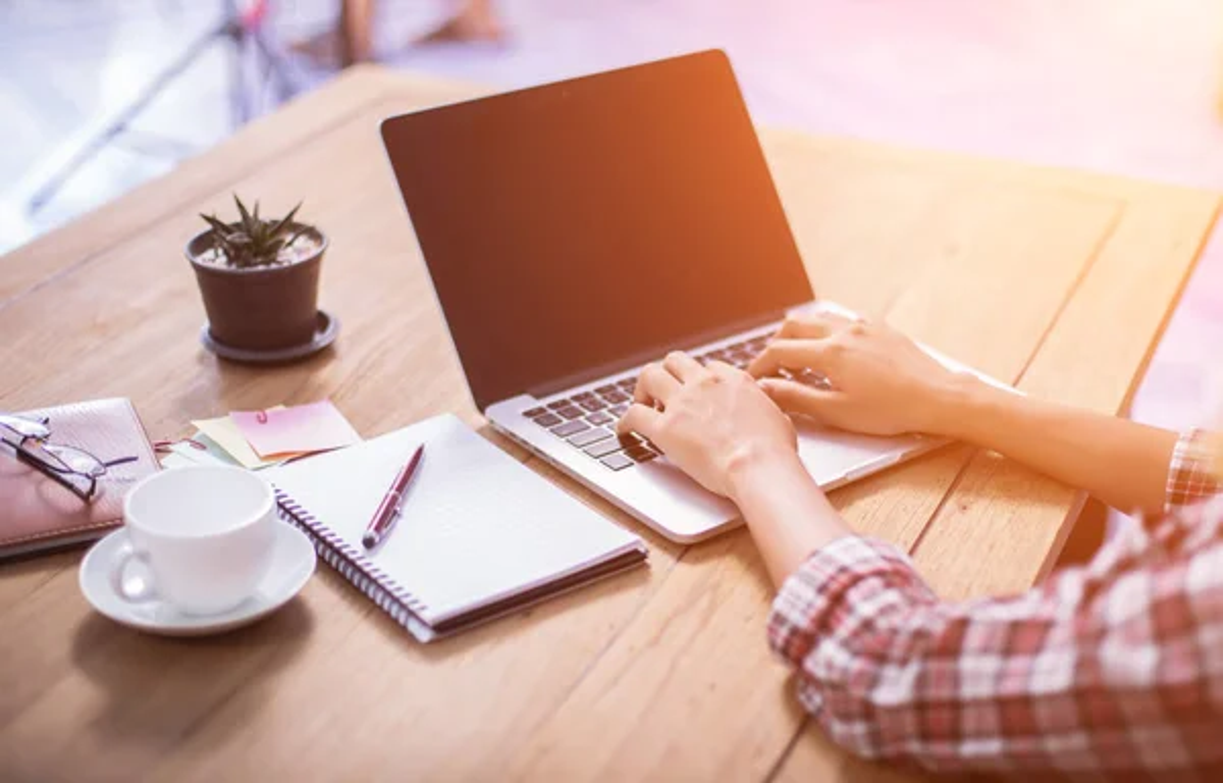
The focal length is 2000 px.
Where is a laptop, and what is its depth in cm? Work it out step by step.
Pixel: (610, 268)
Opposite edges: (492, 96), (826, 488)
Size in pixels = sqrt((826 - 492)^2 + (488 - 96)^2) = 515 px
Actual size ≈ 37.8 cm
Depth = focal length * actual size / size in pixels = 2000 * 37.8 / 515 = 146.8 cm
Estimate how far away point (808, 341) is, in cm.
143.5
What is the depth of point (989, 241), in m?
1.76
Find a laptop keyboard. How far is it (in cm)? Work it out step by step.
Pixel: (612, 404)
Opposite edges: (559, 437), (767, 343)
Size in pixels = sqrt((767 - 559)^2 + (437 - 343)^2) = 228 px
Actual size ≈ 15.8 cm
Depth = focal length * actual size / size in pixels = 2000 * 15.8 / 228 = 138.6 cm
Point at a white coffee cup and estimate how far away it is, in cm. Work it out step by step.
Pixel: (196, 537)
Opposite edges: (113, 584), (274, 496)
Size in pixels = sqrt((274 - 113)^2 + (584 - 496)^2) = 183 px
Actual size ≈ 10.5 cm
Depth = focal length * actual size / size in pixels = 2000 * 10.5 / 183 = 114.8 cm
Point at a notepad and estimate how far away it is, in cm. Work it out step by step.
Pixel: (451, 527)
Opposite edges: (263, 474), (639, 563)
Size in pixels = sqrt((639 - 263)^2 + (563 - 474)^2) = 386 px
Actual size ≈ 24.0 cm
Depth = focal length * actual size / size in pixels = 2000 * 24.0 / 386 = 124.4 cm
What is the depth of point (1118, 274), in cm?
168.6
